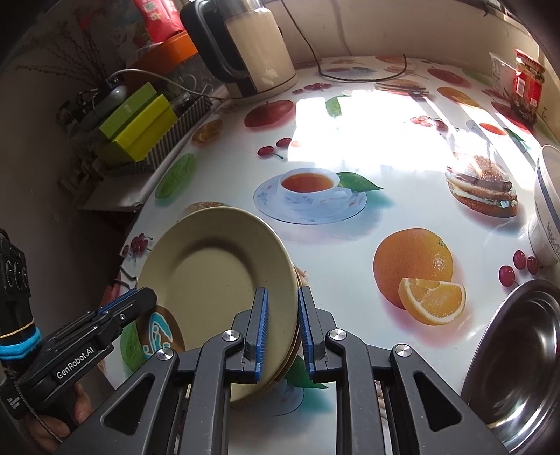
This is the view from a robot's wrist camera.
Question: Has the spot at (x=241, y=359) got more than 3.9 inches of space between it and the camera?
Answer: no

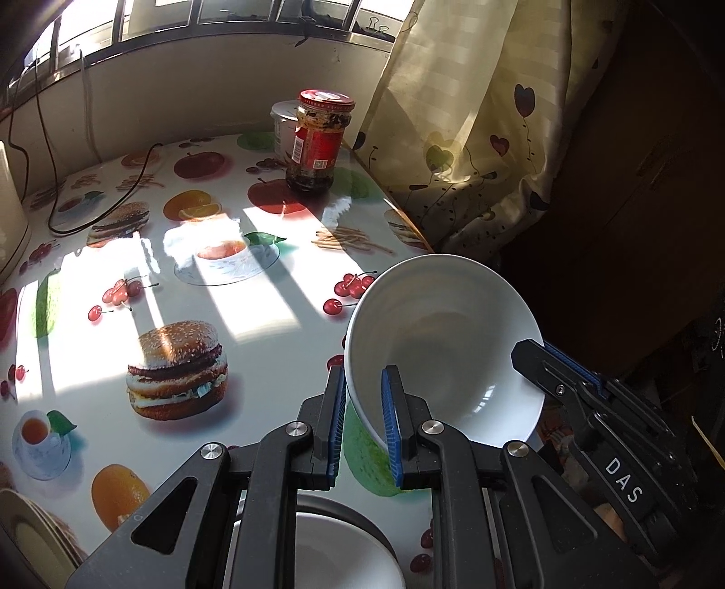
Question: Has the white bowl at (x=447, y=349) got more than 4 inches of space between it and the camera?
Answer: yes

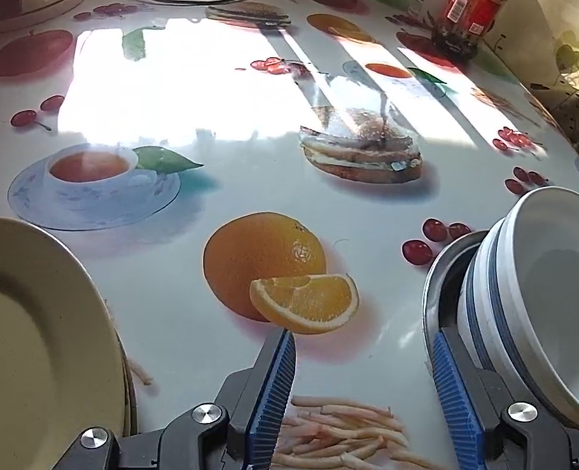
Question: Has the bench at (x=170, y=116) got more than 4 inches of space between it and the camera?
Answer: yes

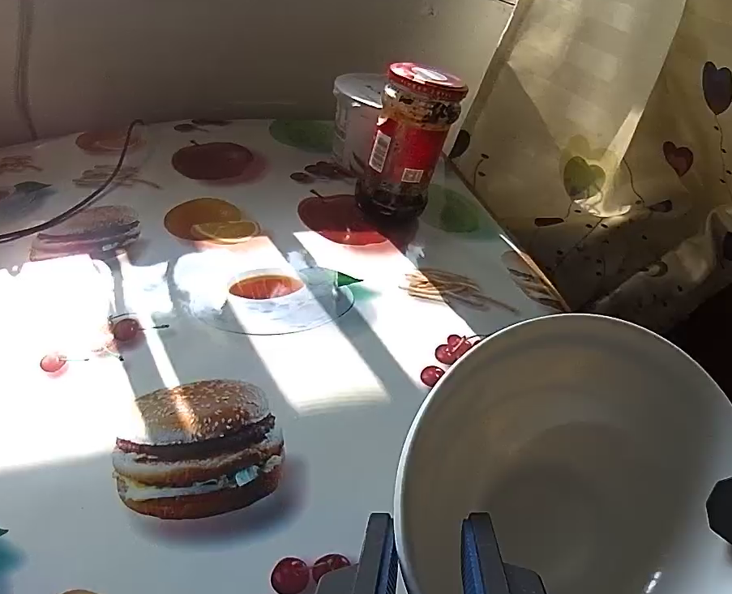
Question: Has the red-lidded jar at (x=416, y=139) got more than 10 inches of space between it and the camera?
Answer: yes

